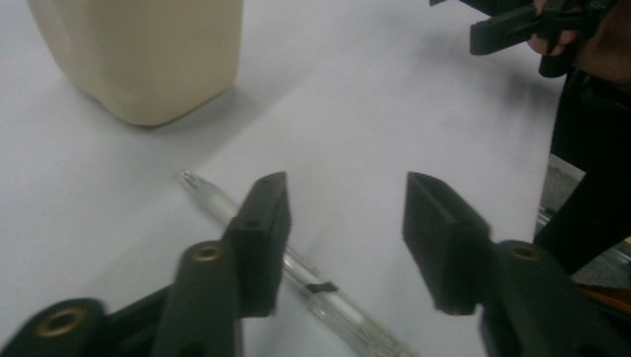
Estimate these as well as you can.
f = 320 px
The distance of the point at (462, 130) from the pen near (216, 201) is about 201 mm.
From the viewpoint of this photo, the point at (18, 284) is 123 mm away.
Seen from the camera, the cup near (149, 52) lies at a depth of 141 mm.
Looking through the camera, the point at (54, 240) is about 136 mm away.
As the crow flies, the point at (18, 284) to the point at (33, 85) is 117 mm.
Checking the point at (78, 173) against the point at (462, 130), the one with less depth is the point at (78, 173).
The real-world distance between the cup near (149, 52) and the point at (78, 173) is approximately 69 mm.
